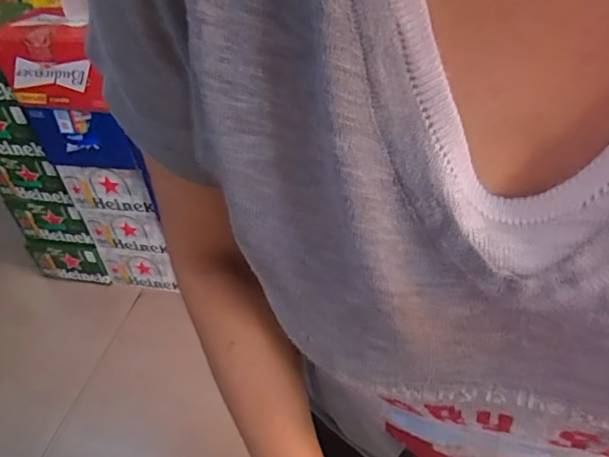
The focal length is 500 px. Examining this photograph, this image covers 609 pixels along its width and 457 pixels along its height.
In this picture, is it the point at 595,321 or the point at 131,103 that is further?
the point at 131,103

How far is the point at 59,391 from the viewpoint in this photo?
193.4cm

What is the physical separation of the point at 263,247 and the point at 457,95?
0.323 feet

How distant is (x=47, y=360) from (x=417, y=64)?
220.8cm

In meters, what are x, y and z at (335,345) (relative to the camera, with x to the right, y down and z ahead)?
(0.013, 0.052, 0.219)

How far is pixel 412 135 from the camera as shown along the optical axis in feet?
0.603

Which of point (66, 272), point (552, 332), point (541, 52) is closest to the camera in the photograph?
point (541, 52)

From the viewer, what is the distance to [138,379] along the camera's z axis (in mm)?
1521

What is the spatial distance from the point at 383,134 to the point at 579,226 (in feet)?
0.240

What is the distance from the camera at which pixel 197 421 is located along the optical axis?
1.476 meters

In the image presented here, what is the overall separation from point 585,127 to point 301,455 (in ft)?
1.014

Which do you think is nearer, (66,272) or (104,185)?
(104,185)

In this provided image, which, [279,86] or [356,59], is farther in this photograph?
[279,86]

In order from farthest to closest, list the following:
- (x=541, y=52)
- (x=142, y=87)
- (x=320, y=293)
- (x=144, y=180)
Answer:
(x=144, y=180)
(x=142, y=87)
(x=320, y=293)
(x=541, y=52)

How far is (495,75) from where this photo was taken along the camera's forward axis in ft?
0.573

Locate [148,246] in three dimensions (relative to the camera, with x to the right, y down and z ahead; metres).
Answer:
(-0.519, 0.064, 1.620)

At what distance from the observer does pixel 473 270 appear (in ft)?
0.612

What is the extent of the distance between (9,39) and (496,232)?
1332 millimetres

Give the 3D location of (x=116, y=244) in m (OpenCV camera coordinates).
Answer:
(-0.635, 0.058, 1.640)

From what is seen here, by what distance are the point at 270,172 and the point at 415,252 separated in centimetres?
6.8

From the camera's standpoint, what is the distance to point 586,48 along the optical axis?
0.162m

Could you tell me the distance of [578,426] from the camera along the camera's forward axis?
0.676ft

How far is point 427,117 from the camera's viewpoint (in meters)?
0.184
